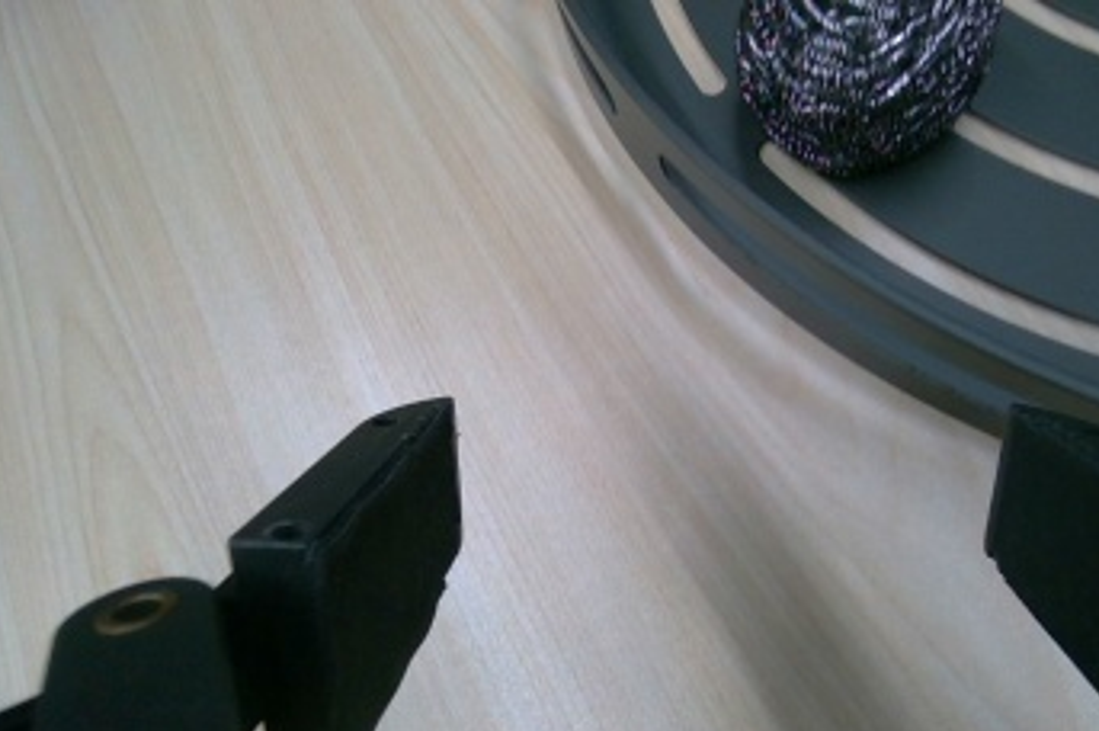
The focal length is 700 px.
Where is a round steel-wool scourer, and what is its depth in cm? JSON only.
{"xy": [863, 72], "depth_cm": 14.8}
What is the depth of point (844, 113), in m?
0.15
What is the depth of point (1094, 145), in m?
0.17
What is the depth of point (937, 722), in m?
0.15
